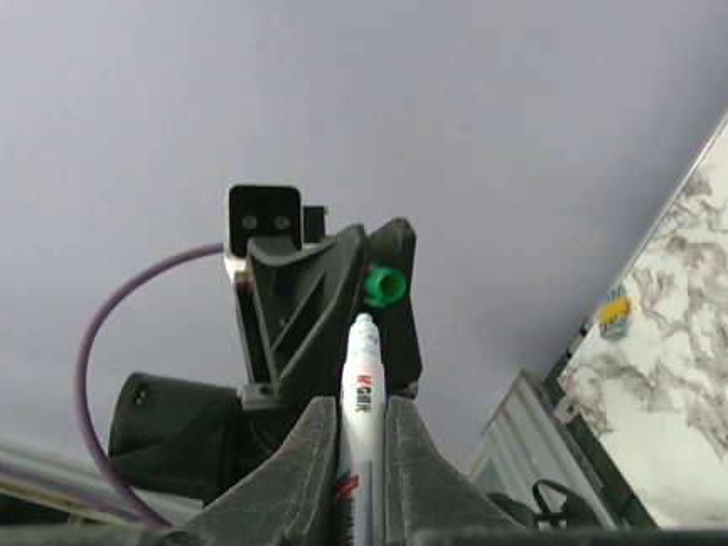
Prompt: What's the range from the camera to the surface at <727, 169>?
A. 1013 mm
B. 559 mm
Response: B

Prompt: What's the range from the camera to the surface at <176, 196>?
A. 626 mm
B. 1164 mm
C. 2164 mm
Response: A

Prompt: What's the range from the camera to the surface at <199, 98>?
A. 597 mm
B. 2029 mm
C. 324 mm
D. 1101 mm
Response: A

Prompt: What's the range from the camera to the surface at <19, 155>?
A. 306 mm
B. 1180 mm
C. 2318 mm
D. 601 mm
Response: D

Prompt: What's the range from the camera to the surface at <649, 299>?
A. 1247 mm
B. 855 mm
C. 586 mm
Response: C

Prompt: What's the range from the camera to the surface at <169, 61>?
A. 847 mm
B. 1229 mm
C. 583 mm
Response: C

